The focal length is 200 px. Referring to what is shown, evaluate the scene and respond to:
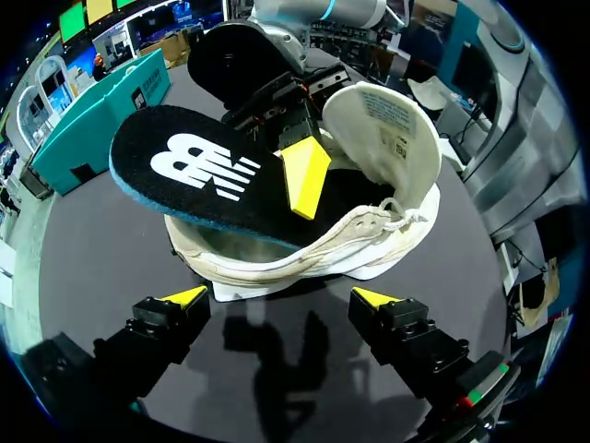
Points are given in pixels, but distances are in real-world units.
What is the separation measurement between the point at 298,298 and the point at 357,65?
3122mm

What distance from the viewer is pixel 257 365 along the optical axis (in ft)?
0.49

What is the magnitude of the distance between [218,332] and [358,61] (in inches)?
125.40

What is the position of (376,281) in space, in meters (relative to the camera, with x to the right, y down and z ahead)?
(0.097, 0.067, 0.194)

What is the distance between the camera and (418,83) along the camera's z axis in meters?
1.37

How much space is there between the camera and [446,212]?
0.24 m

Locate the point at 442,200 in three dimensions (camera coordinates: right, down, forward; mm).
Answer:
(256, -34, 250)

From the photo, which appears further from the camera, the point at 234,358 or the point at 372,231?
the point at 234,358

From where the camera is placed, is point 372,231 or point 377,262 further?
point 377,262

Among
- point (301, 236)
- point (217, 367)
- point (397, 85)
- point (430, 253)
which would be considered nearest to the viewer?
point (301, 236)

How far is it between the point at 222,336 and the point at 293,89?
223 mm

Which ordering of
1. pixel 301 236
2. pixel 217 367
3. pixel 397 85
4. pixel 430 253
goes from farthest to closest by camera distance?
1. pixel 397 85
2. pixel 430 253
3. pixel 217 367
4. pixel 301 236

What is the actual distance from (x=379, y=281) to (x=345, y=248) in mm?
111

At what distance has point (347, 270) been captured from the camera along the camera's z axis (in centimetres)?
15.0

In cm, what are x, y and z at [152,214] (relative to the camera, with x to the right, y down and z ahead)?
(-18.4, -0.9, 21.8)

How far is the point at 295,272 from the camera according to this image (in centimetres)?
11.8

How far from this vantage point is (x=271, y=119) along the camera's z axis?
0.14m

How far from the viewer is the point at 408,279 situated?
19.4 centimetres

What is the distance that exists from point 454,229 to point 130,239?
0.48 metres

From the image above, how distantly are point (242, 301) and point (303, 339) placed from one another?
7.2 cm

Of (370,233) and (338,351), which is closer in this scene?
(370,233)

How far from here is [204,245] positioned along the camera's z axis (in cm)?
10.8

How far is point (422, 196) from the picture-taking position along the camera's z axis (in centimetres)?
10.5
